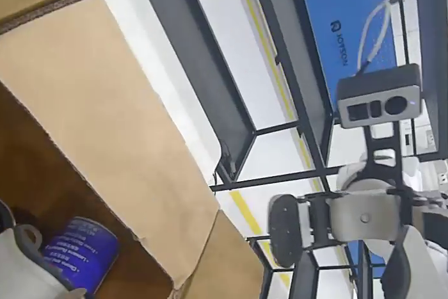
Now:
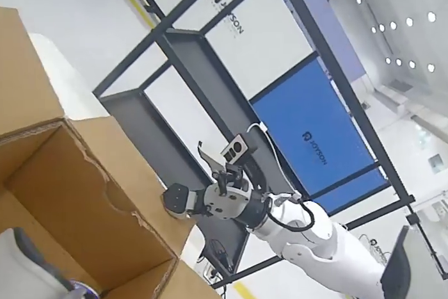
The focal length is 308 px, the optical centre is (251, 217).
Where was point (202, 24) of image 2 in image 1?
out of view
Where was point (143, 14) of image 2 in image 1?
out of view
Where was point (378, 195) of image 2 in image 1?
hidden
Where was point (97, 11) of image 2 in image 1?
out of view
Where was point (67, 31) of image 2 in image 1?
out of view
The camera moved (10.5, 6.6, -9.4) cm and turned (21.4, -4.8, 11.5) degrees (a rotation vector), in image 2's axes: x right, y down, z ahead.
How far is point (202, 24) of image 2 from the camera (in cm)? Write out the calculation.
Same point in image 1: out of view, so can't triangulate
Estimated depth ≈ 272.1 cm
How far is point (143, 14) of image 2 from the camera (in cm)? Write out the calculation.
Same point in image 1: out of view, so can't triangulate
Estimated depth ≈ 265.0 cm
